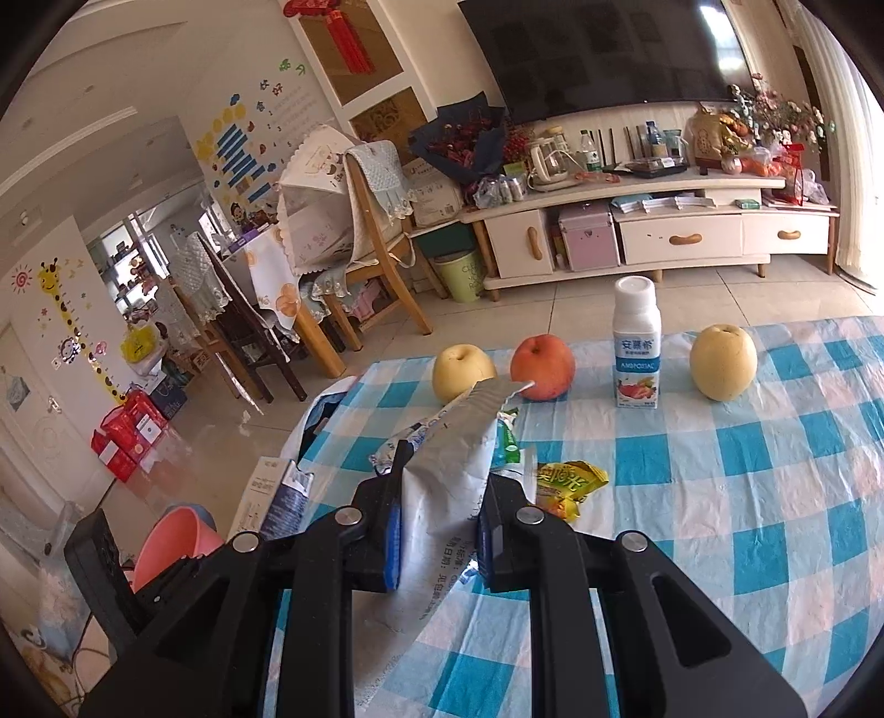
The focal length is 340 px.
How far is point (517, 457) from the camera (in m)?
0.301
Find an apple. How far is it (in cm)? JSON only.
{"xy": [543, 367], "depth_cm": 37.1}
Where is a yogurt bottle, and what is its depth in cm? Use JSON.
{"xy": [637, 353], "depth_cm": 29.3}
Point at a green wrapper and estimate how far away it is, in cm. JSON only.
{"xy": [506, 442], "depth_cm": 31.7}
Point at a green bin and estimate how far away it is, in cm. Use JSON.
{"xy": [459, 273], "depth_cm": 166.1}
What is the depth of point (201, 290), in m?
1.200
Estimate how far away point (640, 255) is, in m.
1.186
